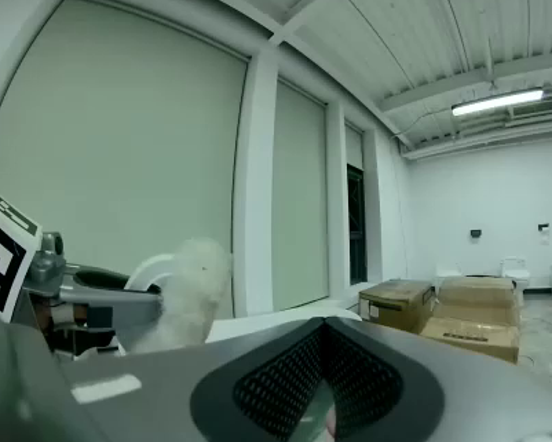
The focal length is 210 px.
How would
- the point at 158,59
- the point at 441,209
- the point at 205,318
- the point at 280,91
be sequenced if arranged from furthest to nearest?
the point at 441,209
the point at 280,91
the point at 158,59
the point at 205,318

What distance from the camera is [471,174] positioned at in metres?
2.36

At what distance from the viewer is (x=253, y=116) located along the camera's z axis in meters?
1.41

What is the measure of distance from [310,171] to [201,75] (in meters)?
1.21

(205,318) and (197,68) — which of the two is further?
(197,68)

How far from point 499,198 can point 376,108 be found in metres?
2.36

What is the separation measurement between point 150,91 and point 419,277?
13.344ft

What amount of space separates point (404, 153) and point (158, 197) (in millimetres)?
3476

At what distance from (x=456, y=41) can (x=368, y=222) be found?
2266mm

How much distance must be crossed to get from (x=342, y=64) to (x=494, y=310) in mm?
2547

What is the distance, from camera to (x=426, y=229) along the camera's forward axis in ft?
9.58

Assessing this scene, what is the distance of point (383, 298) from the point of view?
1428 millimetres

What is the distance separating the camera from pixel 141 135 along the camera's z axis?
1154mm

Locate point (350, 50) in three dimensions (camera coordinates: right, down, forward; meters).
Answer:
(0.647, -1.708, 1.637)

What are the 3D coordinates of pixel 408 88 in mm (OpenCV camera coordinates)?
(1534, -1655, 1961)

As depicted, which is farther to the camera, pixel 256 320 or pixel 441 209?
pixel 441 209

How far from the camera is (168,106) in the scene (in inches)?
48.98

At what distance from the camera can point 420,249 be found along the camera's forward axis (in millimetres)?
2963

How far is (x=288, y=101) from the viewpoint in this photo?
71.47 inches

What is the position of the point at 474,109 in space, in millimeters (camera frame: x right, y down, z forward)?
(2185, -1323, 1535)

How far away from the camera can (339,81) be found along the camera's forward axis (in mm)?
1881

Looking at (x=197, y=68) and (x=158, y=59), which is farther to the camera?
(x=197, y=68)

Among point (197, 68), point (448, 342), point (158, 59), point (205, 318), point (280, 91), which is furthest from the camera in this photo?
point (280, 91)
